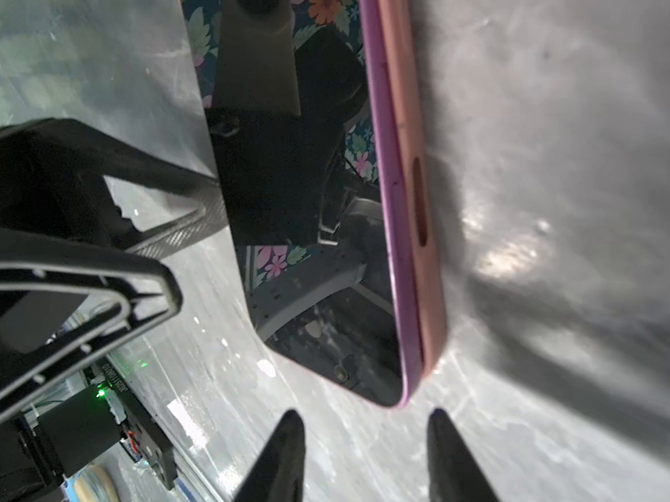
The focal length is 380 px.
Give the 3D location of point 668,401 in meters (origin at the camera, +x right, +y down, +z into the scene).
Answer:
(0.068, 0.028, 0.077)

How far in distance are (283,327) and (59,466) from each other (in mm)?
382

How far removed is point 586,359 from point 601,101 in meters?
0.053

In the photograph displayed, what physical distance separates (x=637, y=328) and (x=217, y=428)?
0.265m

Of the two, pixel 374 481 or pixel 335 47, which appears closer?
pixel 335 47

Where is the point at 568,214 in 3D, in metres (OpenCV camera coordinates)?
(0.047, -0.007, 0.075)

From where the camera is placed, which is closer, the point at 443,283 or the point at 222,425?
the point at 443,283

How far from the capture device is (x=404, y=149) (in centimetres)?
8.3

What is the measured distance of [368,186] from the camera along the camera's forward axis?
0.289ft

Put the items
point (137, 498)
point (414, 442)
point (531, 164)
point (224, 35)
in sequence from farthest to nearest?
point (137, 498)
point (414, 442)
point (224, 35)
point (531, 164)

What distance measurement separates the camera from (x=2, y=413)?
0.121 m

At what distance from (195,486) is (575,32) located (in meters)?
0.430

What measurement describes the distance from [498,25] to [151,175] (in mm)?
130

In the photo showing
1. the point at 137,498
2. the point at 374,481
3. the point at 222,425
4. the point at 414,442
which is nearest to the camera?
the point at 414,442

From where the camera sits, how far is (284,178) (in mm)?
104

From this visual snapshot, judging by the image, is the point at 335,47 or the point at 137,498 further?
the point at 137,498

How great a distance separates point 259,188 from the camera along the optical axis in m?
0.111

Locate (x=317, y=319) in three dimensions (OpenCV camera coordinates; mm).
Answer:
(-5, 18, 115)

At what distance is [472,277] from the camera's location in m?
0.096

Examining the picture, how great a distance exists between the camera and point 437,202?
0.094m

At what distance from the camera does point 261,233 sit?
11.7 centimetres

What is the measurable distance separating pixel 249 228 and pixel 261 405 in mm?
125

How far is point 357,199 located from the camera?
0.091 meters
